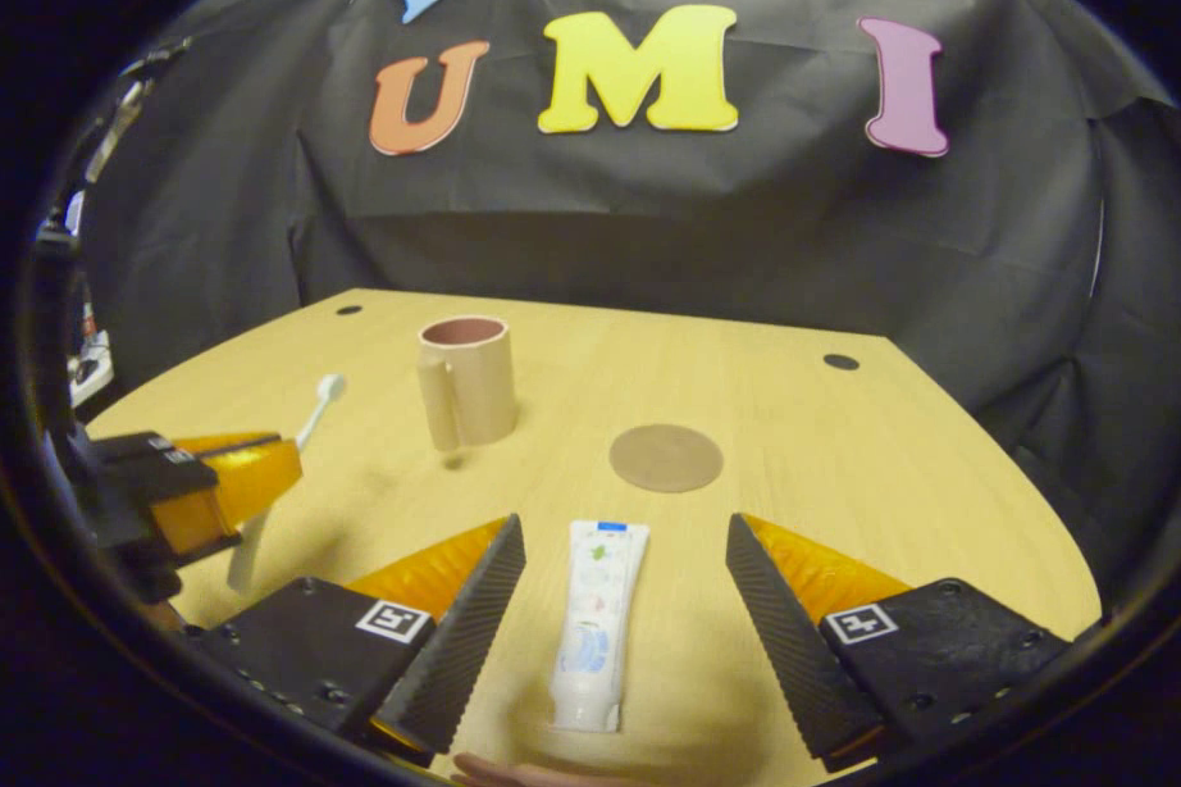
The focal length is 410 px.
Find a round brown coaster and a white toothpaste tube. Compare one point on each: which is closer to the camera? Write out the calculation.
Round brown coaster: pixel (667, 456), depth ~ 32.1 cm
White toothpaste tube: pixel (596, 621), depth ~ 16.2 cm
Depths: 16.2 < 32.1
Closer: white toothpaste tube
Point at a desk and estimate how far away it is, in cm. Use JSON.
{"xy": [898, 486], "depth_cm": 26.8}
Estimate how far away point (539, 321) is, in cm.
63.5
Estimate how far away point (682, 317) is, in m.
0.69
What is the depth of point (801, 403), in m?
0.41
